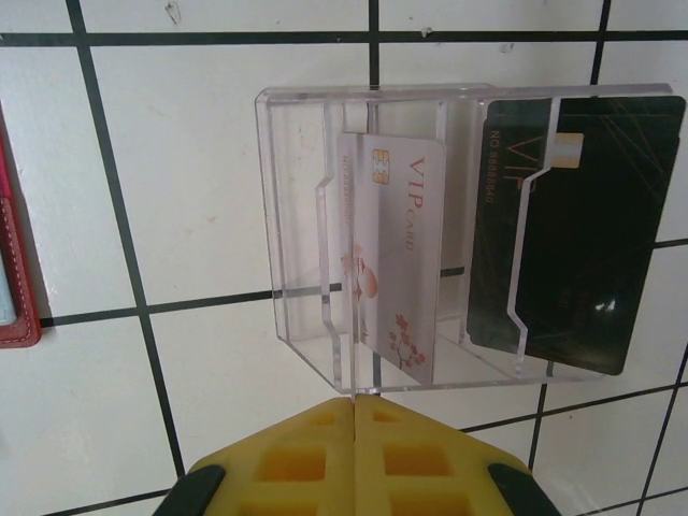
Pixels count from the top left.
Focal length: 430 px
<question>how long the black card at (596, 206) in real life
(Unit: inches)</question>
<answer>3.5</answer>
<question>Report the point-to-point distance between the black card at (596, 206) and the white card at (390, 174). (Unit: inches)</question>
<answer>2.6</answer>
